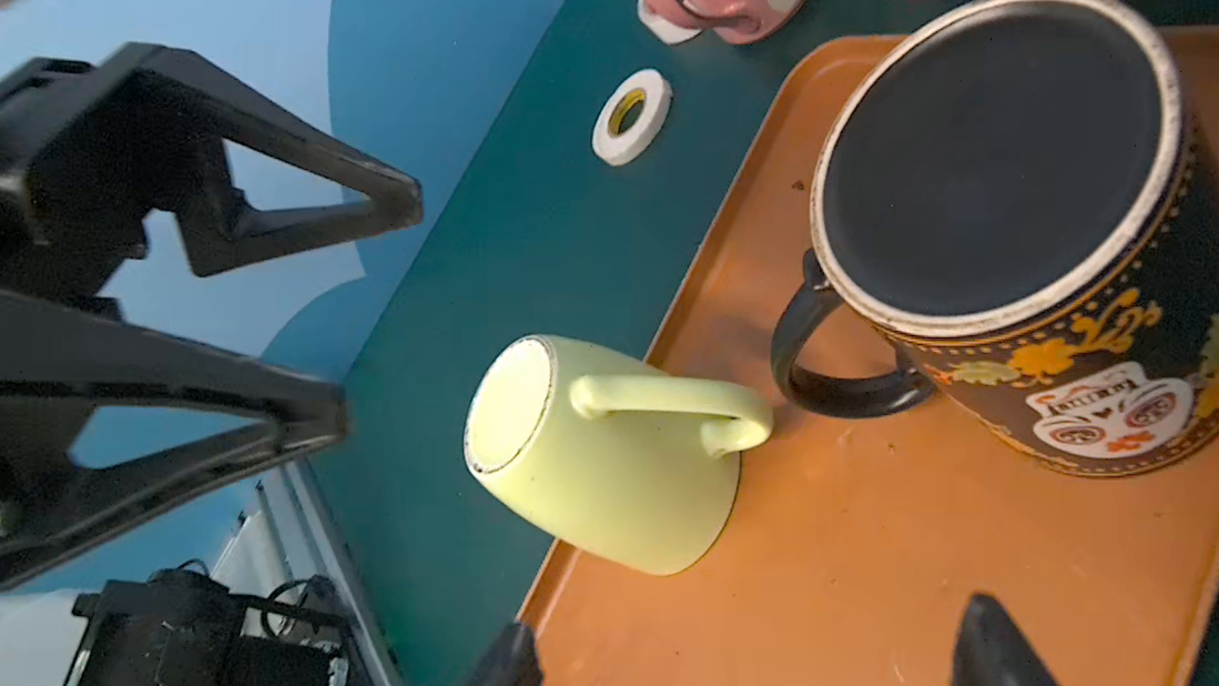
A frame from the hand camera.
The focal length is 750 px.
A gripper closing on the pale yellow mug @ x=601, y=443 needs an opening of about 7.9 cm.
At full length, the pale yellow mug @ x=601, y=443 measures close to 12.1 cm.
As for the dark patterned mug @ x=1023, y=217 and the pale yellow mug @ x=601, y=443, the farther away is the pale yellow mug.
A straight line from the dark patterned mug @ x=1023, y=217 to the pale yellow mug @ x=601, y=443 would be 18.1 cm long.
